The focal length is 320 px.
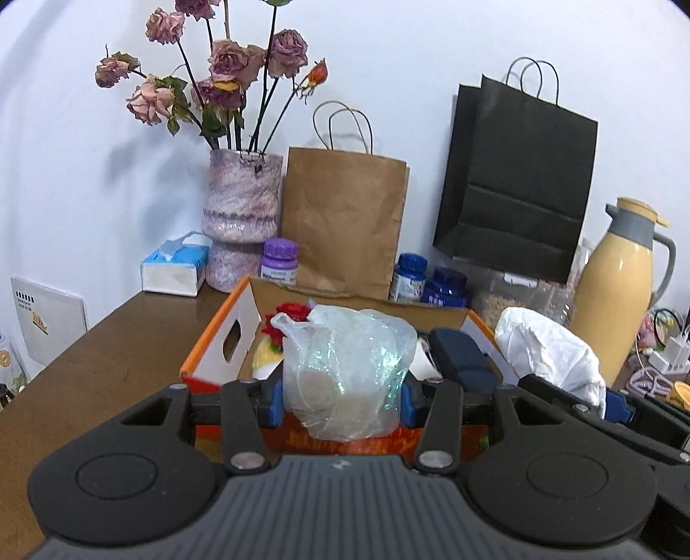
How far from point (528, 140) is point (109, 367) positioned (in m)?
0.68

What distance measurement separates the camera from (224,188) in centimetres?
45.2

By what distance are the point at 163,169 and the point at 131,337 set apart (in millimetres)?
387

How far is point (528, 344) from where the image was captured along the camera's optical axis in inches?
6.65

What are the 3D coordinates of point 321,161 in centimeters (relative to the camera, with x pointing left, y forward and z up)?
(3.4, 50.1, 20.7)

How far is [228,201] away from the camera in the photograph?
458 millimetres

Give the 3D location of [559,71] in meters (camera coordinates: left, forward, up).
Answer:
(-0.469, 0.456, 0.467)

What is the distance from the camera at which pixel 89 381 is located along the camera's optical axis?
9.94 inches

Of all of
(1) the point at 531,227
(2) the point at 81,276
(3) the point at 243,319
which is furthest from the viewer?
(2) the point at 81,276

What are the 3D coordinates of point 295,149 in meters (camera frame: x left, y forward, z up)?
(0.080, 0.505, 0.234)

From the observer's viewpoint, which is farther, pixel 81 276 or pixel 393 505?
pixel 81 276

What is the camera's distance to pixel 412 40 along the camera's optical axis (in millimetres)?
463

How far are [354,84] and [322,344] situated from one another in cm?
55.1

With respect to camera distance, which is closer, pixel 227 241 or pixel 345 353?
pixel 345 353

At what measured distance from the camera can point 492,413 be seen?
0.292 ft

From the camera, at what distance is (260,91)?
506 mm

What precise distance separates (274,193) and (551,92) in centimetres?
61.0

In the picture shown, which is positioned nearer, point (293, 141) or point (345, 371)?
point (345, 371)

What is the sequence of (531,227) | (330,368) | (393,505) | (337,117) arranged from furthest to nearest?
1. (337,117)
2. (531,227)
3. (330,368)
4. (393,505)

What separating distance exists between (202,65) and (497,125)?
0.56 metres

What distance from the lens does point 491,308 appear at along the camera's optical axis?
0.54 metres

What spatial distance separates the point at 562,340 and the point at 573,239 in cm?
44.6

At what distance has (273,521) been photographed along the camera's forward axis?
41mm
